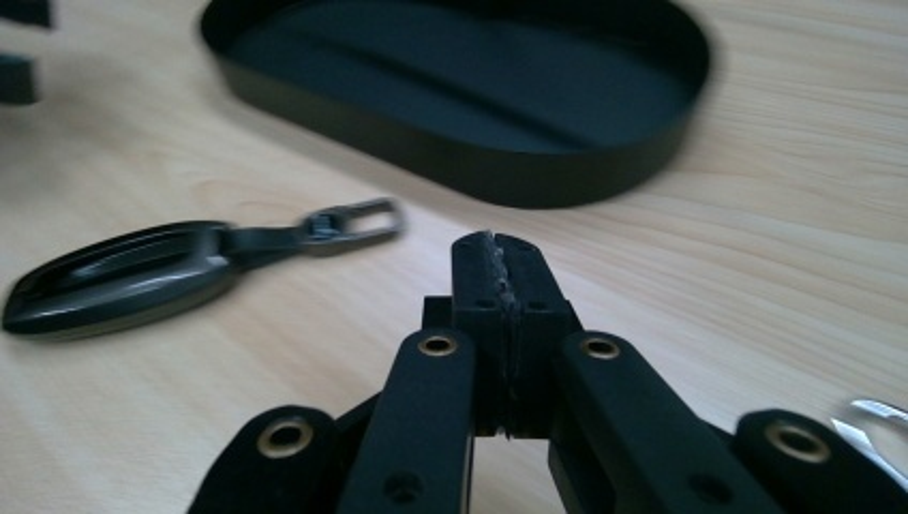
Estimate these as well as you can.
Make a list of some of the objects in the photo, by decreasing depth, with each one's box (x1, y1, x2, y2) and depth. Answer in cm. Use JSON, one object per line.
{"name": "black plastic part", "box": [201, 0, 711, 208], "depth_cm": 24.0}
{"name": "black plastic part", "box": [300, 197, 405, 257], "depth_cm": 18.8}
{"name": "black key fob", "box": [2, 199, 403, 338], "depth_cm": 17.2}
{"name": "black plastic part", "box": [730, 409, 908, 514], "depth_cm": 6.5}
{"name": "black plastic part", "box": [336, 330, 475, 514], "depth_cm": 6.4}
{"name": "black plastic part", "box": [555, 332, 782, 514], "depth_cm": 6.2}

